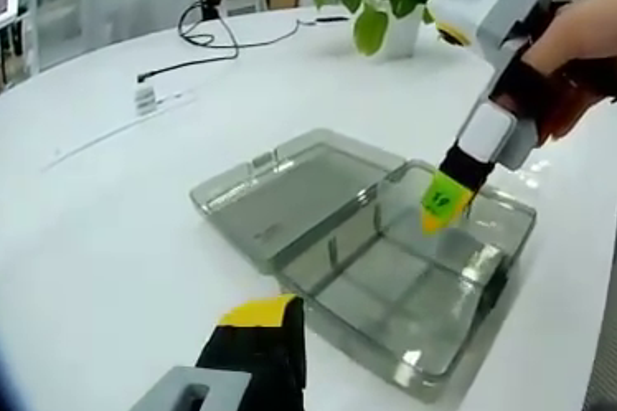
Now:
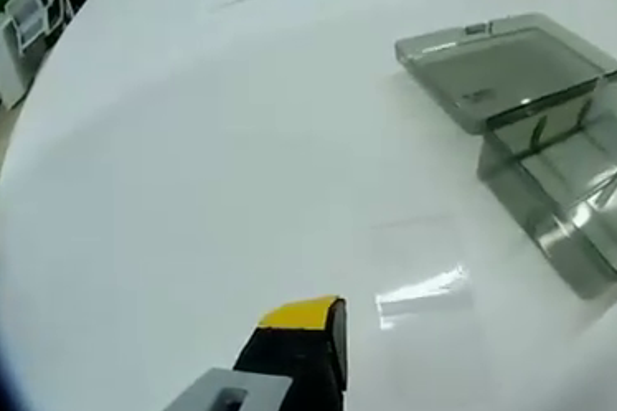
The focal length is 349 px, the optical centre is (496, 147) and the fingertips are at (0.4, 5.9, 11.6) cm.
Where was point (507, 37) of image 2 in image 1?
[295, 160]
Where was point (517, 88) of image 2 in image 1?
[305, 214]
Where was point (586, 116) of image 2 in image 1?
[381, 221]
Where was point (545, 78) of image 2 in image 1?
[334, 194]
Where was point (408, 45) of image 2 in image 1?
[201, 192]
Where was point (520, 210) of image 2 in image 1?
[333, 338]
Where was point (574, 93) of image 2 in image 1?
[357, 204]
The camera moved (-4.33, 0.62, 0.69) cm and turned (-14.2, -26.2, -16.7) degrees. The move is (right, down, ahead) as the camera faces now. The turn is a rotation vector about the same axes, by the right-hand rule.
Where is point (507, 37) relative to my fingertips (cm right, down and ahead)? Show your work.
In image 1: (295, 160)
Lens distortion: too large to triangulate
Depth by eye ≈ 31.9 cm
Right of the camera ≈ 1.0 cm
Down from the camera ≈ -10.4 cm
Offset = (right, down, depth) - fingertips = (1.0, -10.4, 31.9) - (0.4, 5.9, 11.6) = (0.6, -16.3, 20.3) cm
Would closing now pinch that exact spot? no
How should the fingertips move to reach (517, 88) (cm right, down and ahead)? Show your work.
In image 1: (305, 214)
Lens distortion: too large to triangulate
Depth by eye ≈ 26.1 cm
Right of the camera = (x - centre x) · depth / focal length = (517 - 496) · 26.1 / 349 = 1.6 cm
Down from the camera = (y - centre y) · depth / focal length = (88 - 147) · 26.1 / 349 = -4.4 cm
Offset = (right, down, depth) - fingertips = (1.6, -4.4, 26.1) - (0.4, 5.9, 11.6) = (1.2, -10.3, 14.5) cm
Would closing now pinch that exact spot? no
